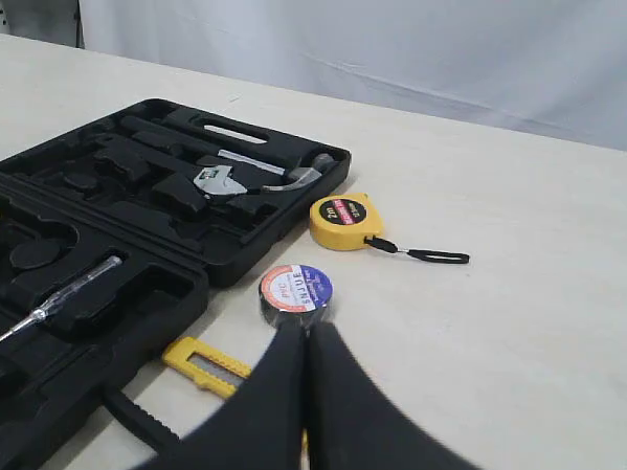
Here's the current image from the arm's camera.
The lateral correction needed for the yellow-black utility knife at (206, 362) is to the left.
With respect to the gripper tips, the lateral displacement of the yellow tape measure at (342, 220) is five centimetres to the right.
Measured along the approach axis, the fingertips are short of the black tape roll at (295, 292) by twenty-three centimetres.
